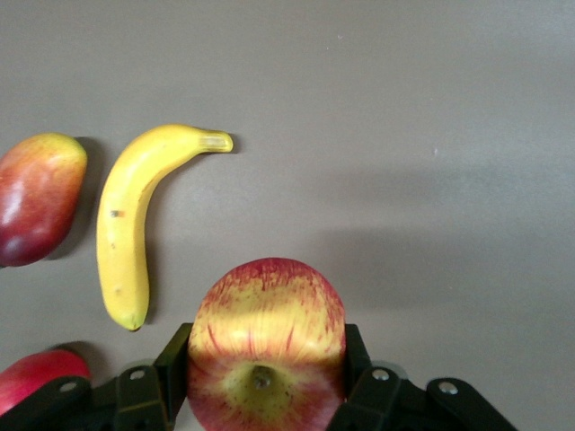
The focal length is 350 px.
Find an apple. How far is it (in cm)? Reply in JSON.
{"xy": [267, 310], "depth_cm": 12.8}
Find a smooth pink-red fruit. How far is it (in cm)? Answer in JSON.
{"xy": [40, 373], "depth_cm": 28.2}
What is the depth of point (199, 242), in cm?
31.7
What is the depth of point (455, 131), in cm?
29.8
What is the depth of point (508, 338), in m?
0.31
